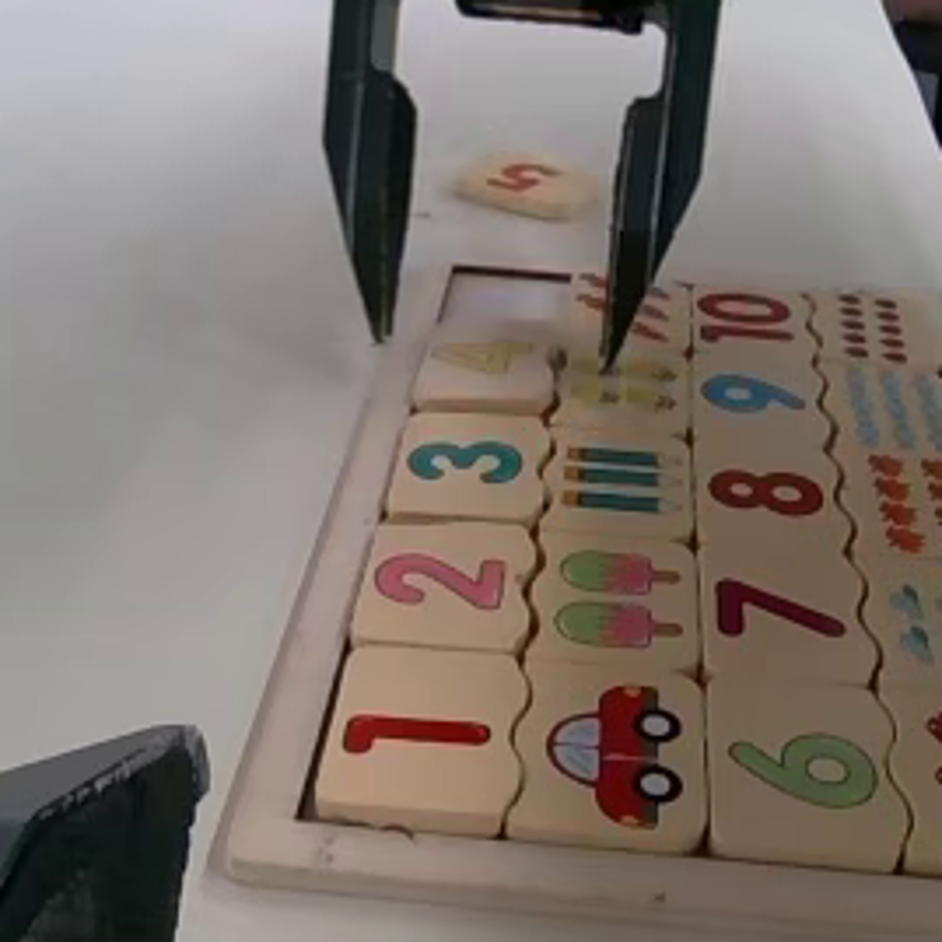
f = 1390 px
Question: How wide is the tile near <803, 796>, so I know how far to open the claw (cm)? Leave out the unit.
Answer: 2.7

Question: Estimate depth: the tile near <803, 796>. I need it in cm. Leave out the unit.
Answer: 20.1

